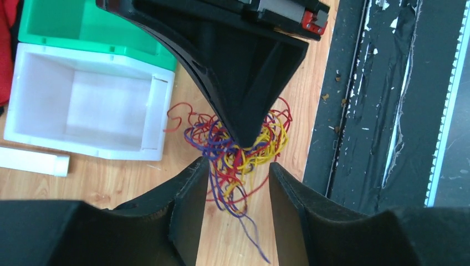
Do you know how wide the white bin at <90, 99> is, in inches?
4.7
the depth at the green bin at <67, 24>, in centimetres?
33.8
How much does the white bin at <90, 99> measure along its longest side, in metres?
0.183
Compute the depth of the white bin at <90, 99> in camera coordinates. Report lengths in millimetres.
360
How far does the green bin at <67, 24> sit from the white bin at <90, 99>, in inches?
4.3
